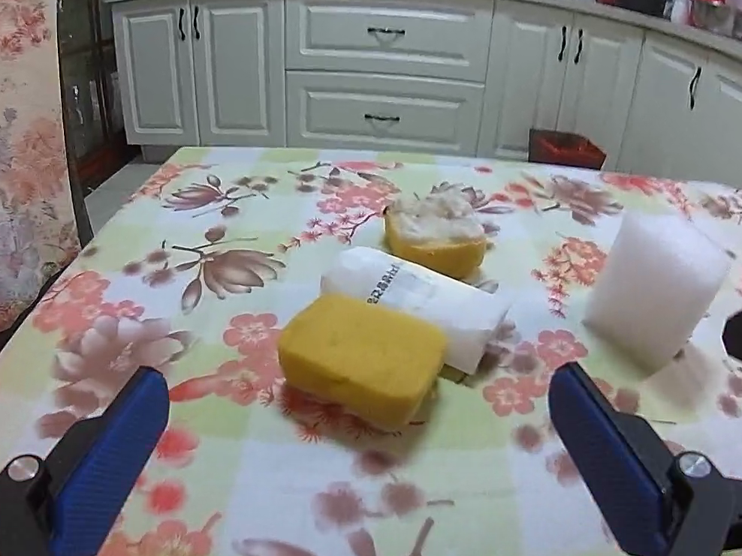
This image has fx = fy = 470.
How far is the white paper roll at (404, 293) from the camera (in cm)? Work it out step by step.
Real size ≈ 9.1 cm
Edge pixels: (337, 256), (490, 340)
Apparent size = √((490 - 337)² + (340 - 256)²) = 175 px
Depth = focal length × real size / apparent size = 470 × 9.1 / 175 = 24.4 cm
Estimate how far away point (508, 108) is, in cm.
157.6
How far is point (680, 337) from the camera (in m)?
0.196
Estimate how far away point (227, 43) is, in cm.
157.7
